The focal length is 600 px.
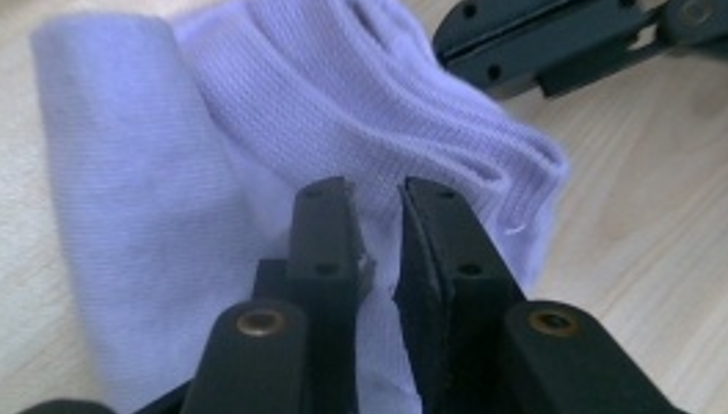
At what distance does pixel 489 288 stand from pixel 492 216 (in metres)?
0.030

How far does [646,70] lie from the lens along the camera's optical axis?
0.171 metres

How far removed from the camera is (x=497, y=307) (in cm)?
7.4

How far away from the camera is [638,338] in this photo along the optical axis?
0.157m

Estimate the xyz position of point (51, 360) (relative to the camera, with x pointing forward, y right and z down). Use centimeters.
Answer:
(10.6, -5.7, 2.8)

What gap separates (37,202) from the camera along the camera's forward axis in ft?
0.355

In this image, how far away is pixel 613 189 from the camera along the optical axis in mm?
161

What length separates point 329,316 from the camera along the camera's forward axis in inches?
2.84

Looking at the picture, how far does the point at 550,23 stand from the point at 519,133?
0.103 feet

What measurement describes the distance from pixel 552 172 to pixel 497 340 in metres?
0.037

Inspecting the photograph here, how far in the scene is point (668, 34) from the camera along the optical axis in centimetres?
11.3

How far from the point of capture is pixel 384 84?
0.099m

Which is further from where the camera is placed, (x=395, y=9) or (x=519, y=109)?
(x=519, y=109)

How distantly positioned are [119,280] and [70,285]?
0.034m

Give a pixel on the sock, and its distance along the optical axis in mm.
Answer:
[150,166], 81 mm

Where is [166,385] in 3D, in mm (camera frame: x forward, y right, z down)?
(87, -29, 26)

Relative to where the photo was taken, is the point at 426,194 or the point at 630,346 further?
the point at 630,346
